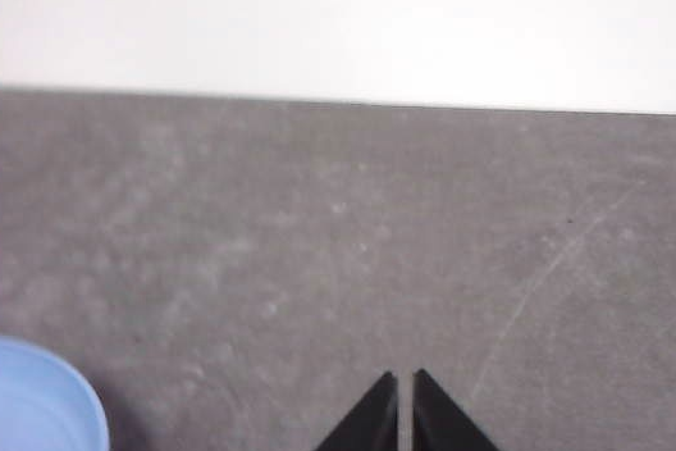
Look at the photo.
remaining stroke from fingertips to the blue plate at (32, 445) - 9.9 centimeters.
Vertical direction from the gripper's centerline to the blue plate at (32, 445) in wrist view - Down.
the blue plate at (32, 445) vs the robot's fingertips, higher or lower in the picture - Lower.
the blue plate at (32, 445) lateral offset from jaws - 16.0 centimeters to the left.
